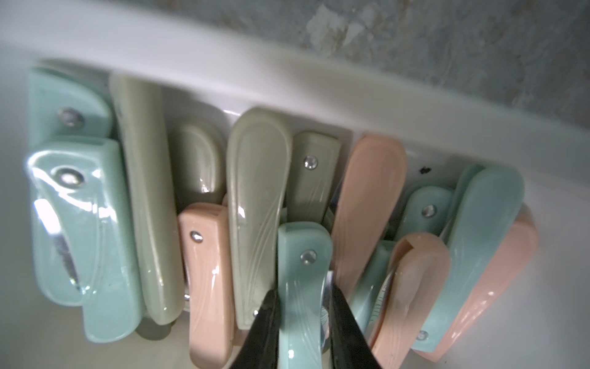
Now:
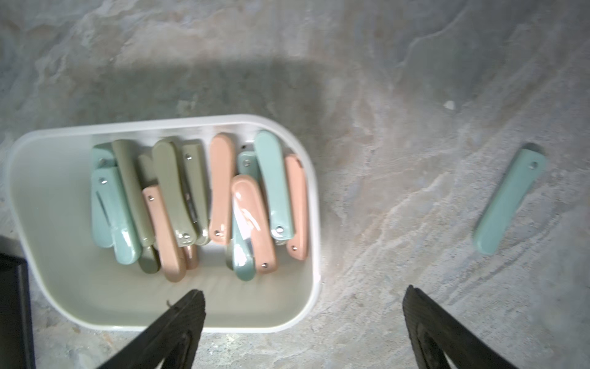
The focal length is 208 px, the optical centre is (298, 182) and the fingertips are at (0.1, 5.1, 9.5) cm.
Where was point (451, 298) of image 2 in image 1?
out of view
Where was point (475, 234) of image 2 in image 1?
out of view
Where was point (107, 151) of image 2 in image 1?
[85, 91]
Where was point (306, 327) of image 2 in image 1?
out of view
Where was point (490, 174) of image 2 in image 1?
out of view
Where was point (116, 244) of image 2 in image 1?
[87, 309]
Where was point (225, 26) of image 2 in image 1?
out of view
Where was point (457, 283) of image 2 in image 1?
out of view
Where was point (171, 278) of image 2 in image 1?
[204, 365]
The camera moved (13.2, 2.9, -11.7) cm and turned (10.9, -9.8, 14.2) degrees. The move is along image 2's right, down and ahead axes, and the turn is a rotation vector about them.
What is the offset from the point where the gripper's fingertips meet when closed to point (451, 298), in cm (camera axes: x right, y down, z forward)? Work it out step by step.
In image 1: out of view, so can't triangulate
Estimated depth ≈ 23.6 cm
Right of the camera ≈ 17.4 cm
Down from the camera ≈ 12.3 cm
Offset = (right, down, depth) - fingertips = (17.4, 12.3, 23.6) - (0.1, 5.1, 9.5) = (17.3, 7.2, 14.1) cm
Would the fingertips close on that exact spot? no
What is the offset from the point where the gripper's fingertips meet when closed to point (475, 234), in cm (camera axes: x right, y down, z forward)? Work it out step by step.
In image 1: out of view, so can't triangulate
Estimated depth ≈ 20.8 cm
Right of the camera ≈ 17.7 cm
Down from the camera ≈ 4.9 cm
Offset = (right, down, depth) - fingertips = (17.7, 4.9, 20.8) - (0.1, 5.1, 9.5) = (17.6, -0.2, 11.3) cm
Would the fingertips close on that exact spot? no
